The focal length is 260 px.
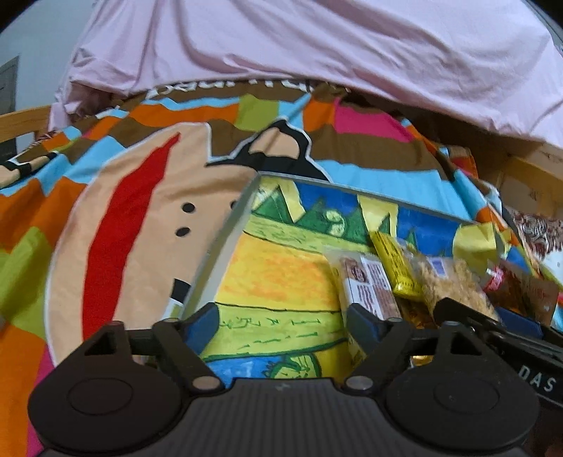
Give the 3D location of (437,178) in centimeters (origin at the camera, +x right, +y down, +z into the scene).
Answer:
(23.8, -10.2, 34.1)

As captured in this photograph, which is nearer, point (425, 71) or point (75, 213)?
point (75, 213)

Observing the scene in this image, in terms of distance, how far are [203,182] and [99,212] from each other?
0.117 metres

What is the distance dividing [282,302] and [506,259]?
217mm

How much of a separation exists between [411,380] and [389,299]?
0.130m

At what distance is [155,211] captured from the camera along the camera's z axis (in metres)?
0.232

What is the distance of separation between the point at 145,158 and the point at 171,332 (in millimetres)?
252

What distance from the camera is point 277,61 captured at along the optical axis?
403 millimetres

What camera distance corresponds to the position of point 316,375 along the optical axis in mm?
160

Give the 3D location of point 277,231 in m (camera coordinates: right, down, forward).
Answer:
(-0.006, -0.013, 0.268)

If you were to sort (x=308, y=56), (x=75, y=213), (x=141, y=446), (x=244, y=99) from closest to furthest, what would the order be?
1. (x=141, y=446)
2. (x=75, y=213)
3. (x=244, y=99)
4. (x=308, y=56)

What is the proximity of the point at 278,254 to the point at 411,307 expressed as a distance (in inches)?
5.07

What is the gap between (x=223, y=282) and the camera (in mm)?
211

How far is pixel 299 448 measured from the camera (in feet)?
0.128

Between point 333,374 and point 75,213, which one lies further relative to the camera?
point 75,213

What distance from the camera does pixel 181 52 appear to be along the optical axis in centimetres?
43.3

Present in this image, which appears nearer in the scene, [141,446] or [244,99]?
[141,446]

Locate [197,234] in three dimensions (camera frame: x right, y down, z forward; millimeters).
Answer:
(-79, -9, 230)

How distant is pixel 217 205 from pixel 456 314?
0.232 metres

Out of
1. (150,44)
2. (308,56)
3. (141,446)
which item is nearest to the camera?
(141,446)

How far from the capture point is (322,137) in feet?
1.119

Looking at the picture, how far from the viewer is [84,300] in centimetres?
15.5

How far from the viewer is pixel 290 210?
291mm
